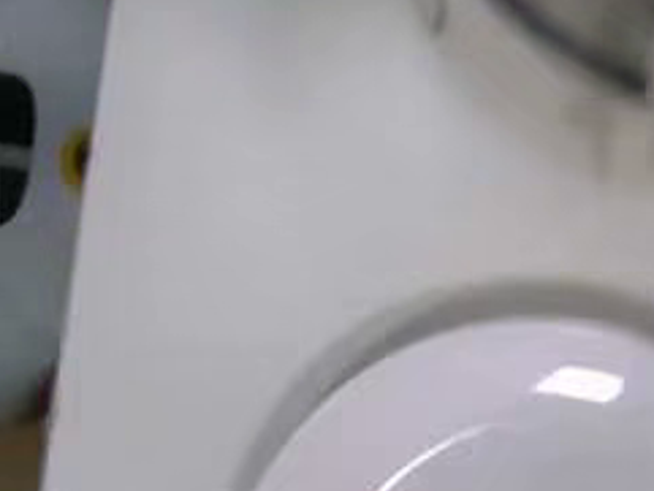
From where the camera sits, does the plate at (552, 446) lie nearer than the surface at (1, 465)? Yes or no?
yes
